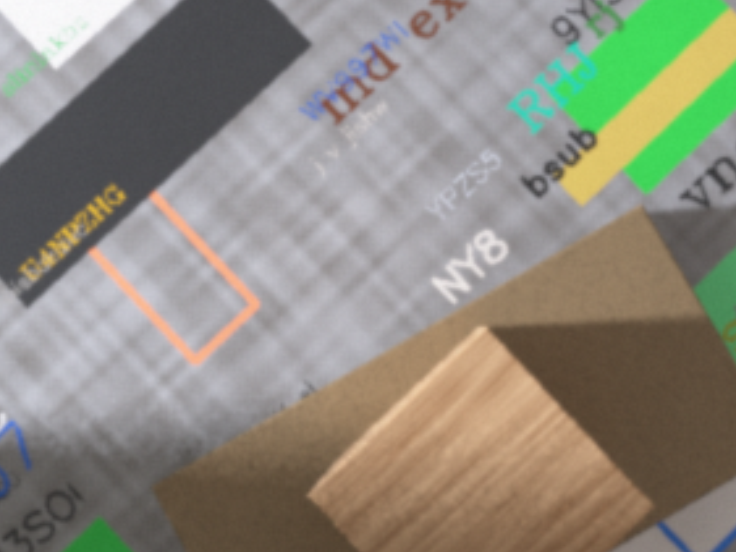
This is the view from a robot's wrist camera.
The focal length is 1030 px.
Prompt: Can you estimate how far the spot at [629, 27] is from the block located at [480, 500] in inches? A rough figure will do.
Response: 6 inches

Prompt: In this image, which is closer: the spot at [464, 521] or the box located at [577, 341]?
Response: The spot at [464, 521]

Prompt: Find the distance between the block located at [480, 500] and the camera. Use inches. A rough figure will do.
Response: 8 inches

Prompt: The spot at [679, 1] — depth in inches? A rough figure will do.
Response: 11 inches

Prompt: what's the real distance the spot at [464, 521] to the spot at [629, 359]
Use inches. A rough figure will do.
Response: 3 inches

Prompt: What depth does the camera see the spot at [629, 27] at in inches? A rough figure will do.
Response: 11 inches

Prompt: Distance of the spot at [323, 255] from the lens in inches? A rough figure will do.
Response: 11 inches

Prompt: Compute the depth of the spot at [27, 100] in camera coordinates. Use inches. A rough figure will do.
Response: 12 inches

